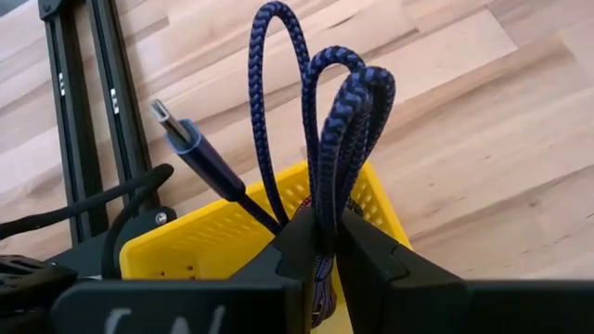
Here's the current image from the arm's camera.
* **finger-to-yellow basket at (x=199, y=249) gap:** 5 inches.
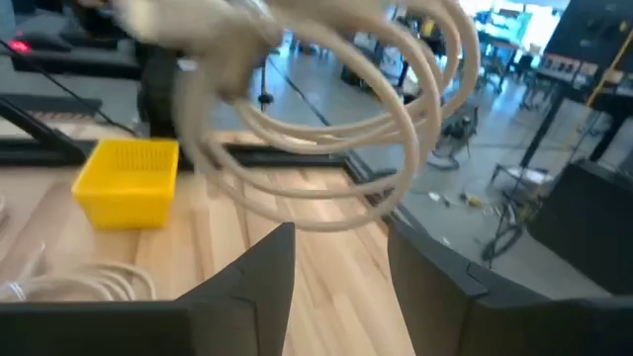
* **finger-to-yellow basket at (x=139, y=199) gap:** 15 inches.
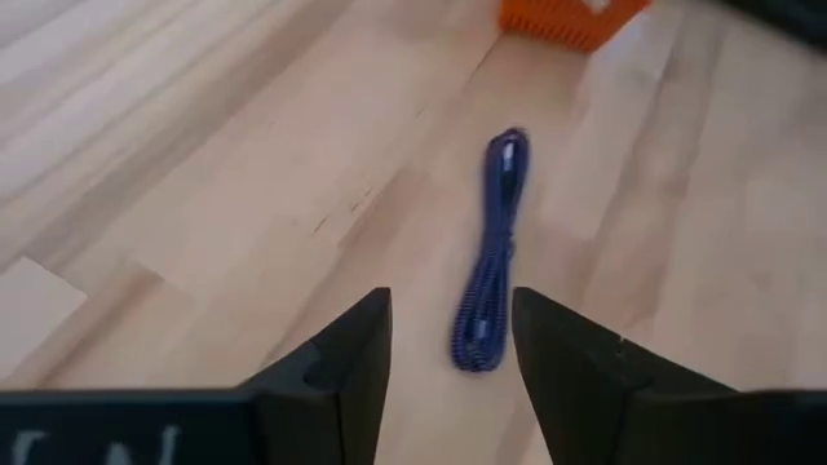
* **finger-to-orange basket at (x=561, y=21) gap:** 12 inches.
